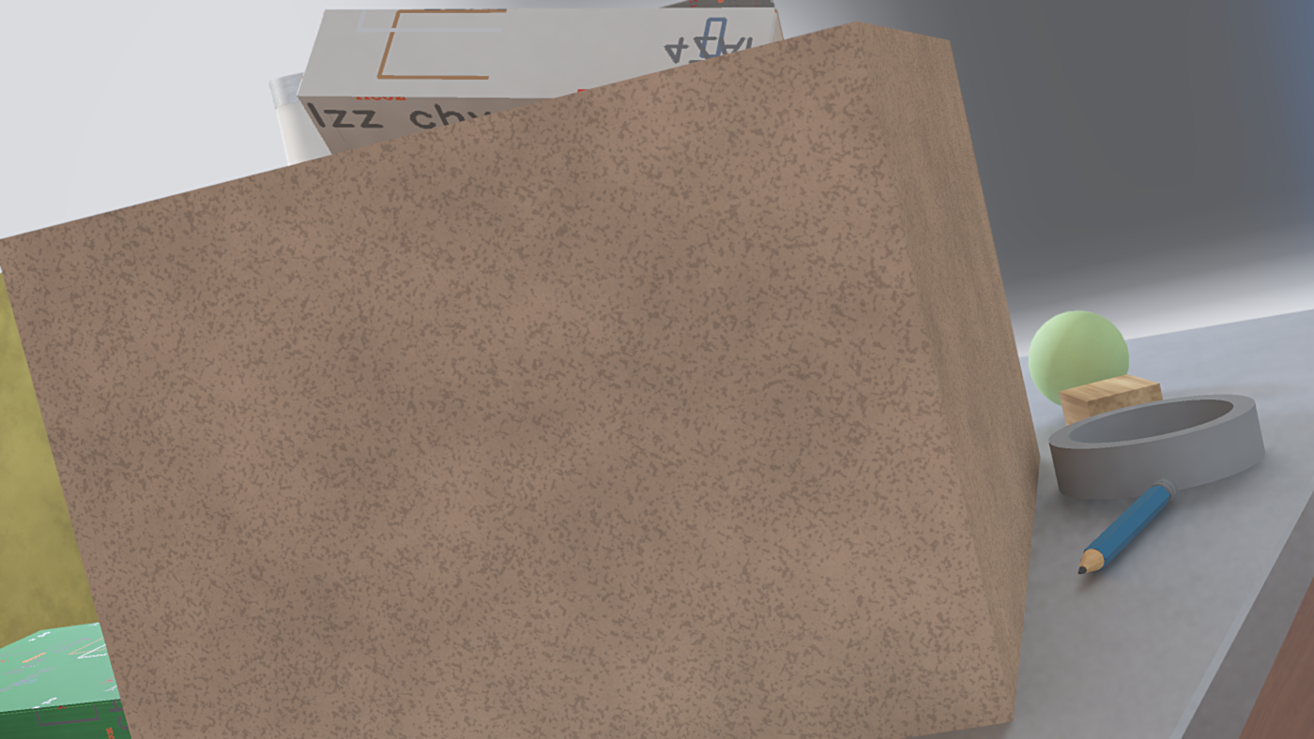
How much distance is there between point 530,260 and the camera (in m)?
0.576

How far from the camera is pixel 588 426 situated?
58.1 cm

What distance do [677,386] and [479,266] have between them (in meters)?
0.074

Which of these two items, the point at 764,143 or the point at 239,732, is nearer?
the point at 764,143

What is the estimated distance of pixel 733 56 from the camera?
0.552 meters

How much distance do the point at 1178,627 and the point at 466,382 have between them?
0.254 meters

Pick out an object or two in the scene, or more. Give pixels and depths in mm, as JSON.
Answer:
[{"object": "pencil", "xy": [1127, 526], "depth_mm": 736}]

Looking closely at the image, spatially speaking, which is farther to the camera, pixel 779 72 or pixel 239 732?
pixel 239 732

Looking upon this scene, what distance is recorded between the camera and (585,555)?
58.8 cm

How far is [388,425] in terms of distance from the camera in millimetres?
596

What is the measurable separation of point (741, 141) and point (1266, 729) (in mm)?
1893

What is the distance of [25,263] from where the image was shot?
24.27 inches

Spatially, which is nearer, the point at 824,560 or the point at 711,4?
the point at 824,560

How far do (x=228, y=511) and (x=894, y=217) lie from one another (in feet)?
0.801

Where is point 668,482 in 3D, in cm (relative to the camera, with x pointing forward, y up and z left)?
(57.8, -3.6, -0.4)

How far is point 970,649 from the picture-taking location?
0.565 m

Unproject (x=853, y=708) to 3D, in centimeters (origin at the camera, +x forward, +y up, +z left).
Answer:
(57.6, -10.7, -6.2)

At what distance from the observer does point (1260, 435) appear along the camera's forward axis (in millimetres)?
831
